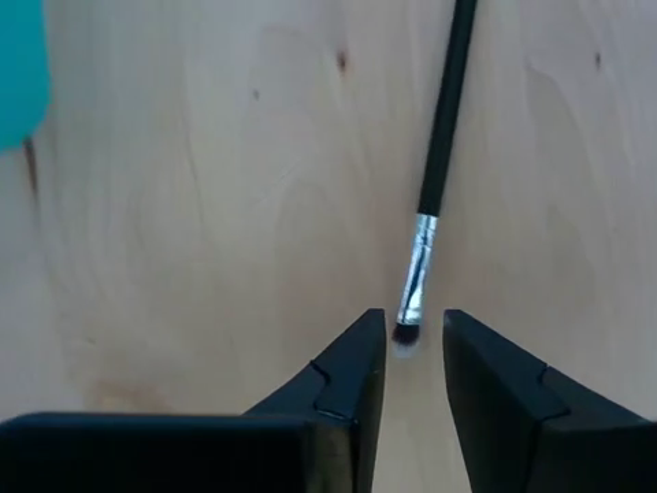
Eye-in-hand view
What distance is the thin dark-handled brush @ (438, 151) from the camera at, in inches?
Looks like 4.6 inches.

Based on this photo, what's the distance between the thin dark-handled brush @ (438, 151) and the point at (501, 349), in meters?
About 0.060 meters, straight-line.

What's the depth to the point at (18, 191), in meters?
Approximately 0.129 meters.

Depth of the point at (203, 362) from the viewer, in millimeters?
About 129 millimeters from the camera.

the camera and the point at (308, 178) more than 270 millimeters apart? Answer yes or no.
no

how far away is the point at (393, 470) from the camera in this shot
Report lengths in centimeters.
Estimated at 12.8 centimeters.

